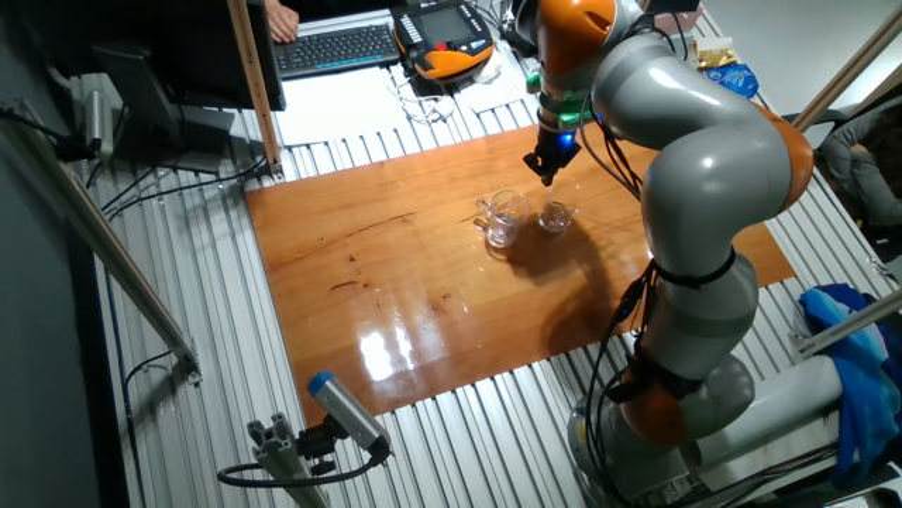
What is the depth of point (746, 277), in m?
0.847
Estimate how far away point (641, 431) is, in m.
0.968
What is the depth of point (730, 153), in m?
0.759
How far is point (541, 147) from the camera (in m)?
1.245
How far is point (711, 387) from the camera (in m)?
0.964
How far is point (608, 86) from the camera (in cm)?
91.8
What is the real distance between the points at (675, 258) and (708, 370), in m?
0.198
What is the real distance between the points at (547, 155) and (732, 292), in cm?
52.3
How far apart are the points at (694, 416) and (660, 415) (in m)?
0.049
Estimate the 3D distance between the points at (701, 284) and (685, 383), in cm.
16.9
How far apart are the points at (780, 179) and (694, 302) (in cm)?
19.4
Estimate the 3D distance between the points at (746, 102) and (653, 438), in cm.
50.0
